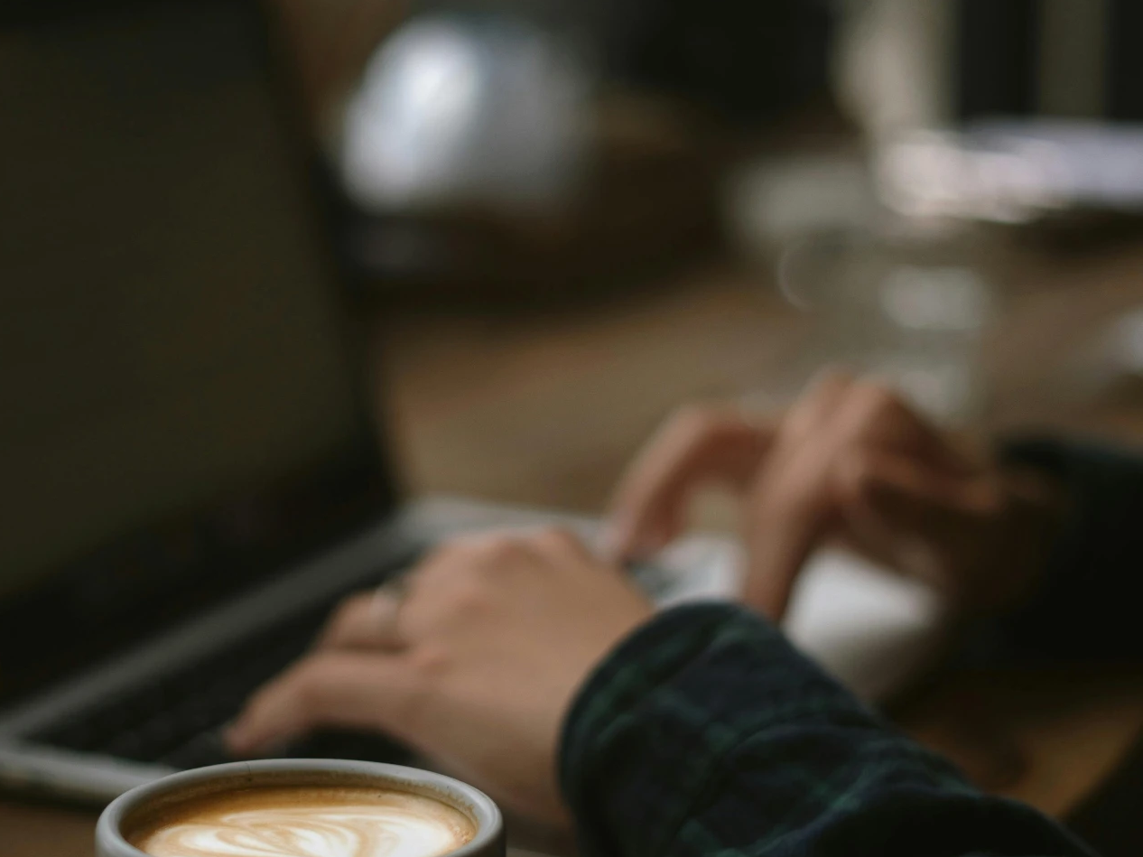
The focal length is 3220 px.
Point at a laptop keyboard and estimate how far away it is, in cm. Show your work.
Location: (209, 707)
Endpoints: (39, 732), (404, 745)
Size in the image = sqrt((404 - 39)**2 + (745 - 732)**2) = 365 px
Physical size ~ 10.3 cm
Distance = focal length * physical size / size in the image = 3220 * 10.3 / 365 = 90.9 cm
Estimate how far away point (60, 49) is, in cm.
99.2
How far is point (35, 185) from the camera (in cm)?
96.7
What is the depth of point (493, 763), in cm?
83.5
